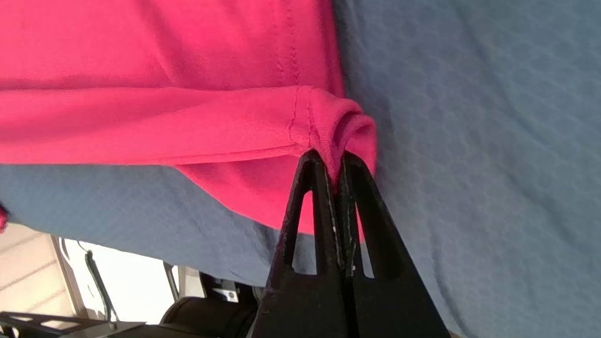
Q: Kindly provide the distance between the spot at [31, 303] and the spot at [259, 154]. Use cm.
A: Best guess: 156.3 centimeters.
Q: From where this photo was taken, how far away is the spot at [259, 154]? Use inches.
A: Looks like 6.0 inches.
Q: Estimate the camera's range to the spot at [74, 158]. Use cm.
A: Roughly 22.8 centimeters.
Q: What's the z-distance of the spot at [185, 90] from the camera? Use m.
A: About 0.176 meters from the camera.
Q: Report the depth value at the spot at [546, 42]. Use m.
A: That's 0.130 meters.
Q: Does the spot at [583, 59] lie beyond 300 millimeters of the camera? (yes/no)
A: no
